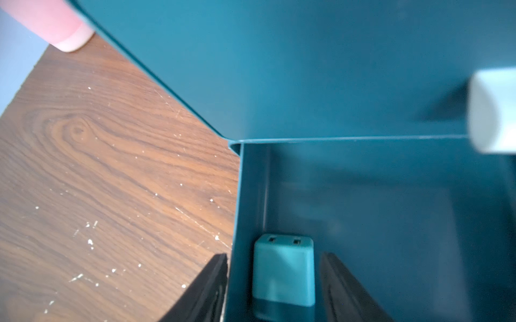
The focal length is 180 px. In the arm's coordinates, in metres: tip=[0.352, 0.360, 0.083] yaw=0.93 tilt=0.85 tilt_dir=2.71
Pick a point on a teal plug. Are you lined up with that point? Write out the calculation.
Teal plug: at (283, 274)
Going straight down, the gripper lands at: (280, 260)
Offset right in the image ≈ 0.001 m
Offset up in the image ≈ -0.008 m
Image right, in the arm's axes = (cos(yaw), sin(yaw)) = (cos(0.93), sin(0.93)) = (0.598, 0.802)
Image up, in the arm's axes = (-sin(yaw), cos(yaw)) = (-0.802, 0.598)
Move = offset right × image right + offset up × image up = 0.001 × (0.598, 0.802) + (-0.008) × (-0.802, 0.598) = (0.007, -0.004) m
Goal = tip + move = (0.352, 0.360) + (0.007, -0.004) = (0.359, 0.356) m
Distance to move = √(0.007² + (-0.004)²) = 0.008 m
Lined up (within 0.02 m)? 0.008 < 0.02, so yes
